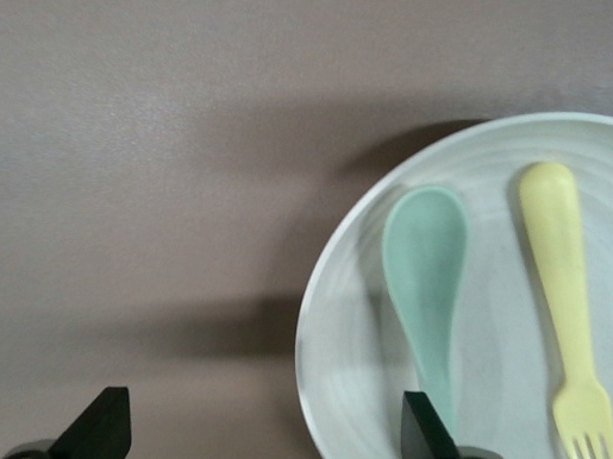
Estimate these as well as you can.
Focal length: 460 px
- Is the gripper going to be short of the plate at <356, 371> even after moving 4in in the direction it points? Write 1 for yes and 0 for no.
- 0
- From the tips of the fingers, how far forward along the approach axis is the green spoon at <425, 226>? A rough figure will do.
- 4cm
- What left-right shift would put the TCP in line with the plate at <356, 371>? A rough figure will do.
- 4cm right
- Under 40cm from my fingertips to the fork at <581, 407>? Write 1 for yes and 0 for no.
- 1
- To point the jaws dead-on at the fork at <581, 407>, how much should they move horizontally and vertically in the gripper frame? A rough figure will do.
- 15cm right, 2cm down
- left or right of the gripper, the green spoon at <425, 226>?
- right
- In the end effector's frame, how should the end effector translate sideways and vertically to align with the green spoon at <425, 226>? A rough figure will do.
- 7cm right, 7cm up
